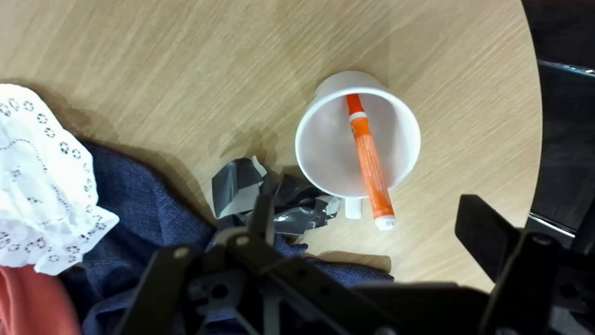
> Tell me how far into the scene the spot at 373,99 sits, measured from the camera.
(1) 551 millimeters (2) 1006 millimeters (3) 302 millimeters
(3)
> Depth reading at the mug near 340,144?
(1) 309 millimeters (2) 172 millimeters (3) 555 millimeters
(1)
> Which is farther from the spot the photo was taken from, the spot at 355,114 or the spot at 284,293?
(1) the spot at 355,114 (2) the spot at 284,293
(1)
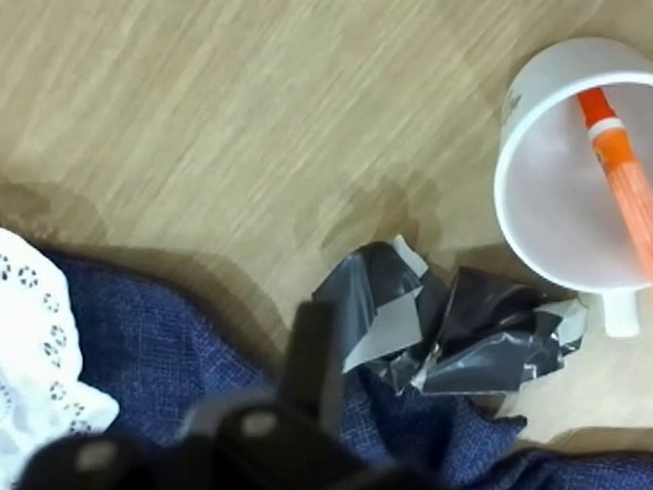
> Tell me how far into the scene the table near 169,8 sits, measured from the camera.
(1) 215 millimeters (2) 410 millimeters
(2)
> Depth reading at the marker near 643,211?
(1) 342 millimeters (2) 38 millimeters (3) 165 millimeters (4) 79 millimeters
(1)
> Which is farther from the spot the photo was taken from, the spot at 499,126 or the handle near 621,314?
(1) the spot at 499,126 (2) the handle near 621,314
(1)
